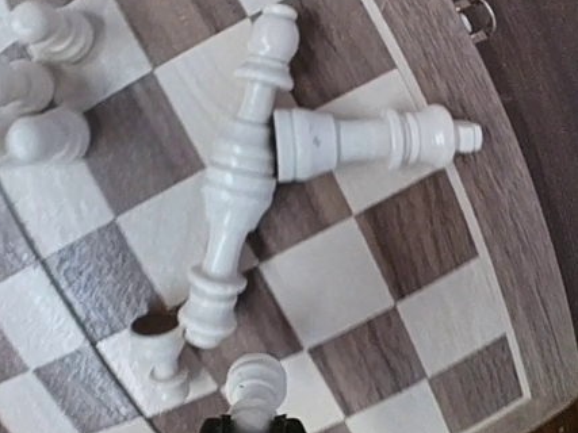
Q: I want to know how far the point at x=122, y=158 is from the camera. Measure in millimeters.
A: I'd say 120 mm.
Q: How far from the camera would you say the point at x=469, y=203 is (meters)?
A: 0.129 m.
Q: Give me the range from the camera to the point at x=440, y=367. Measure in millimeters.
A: The point at x=440, y=367 sits about 139 mm away.
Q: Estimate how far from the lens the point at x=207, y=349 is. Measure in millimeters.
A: Roughly 133 mm from the viewpoint.
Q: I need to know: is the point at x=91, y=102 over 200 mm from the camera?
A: no
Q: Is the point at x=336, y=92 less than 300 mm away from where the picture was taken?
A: yes
